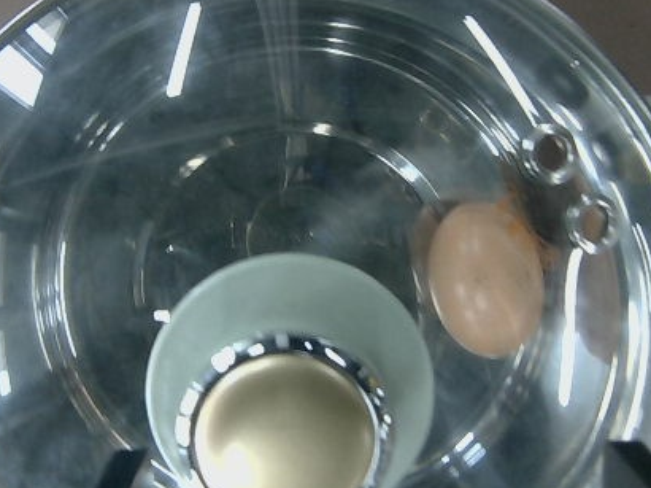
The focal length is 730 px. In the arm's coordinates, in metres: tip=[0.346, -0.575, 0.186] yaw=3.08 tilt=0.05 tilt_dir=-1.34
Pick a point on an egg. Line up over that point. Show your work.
Egg: pixel (483, 261)
Where the gripper would land: (372, 462)
Error right in the picture ≈ 0.046 m
Error up in the picture ≈ 0.028 m
Picture right, in the arm's axes = (cos(yaw), sin(yaw)) = (cos(3.08), sin(3.08)) = (-0.998, 0.062)
Picture up, in the arm's axes = (-sin(yaw), cos(yaw)) = (-0.062, -0.998)
Move = error right × picture right + error up × picture up = 0.046 × (-0.998, 0.062) + 0.028 × (-0.062, -0.998) = (-0.048, -0.025) m
Goal = tip + move = (0.346, -0.575) + (-0.048, -0.025) = (0.298, -0.600) m
Distance to move = √((-0.048)² + (-0.025)²) = 0.054 m
Lined up before the move (within 0.02 m)? 0.054 ≥ 0.02, so no
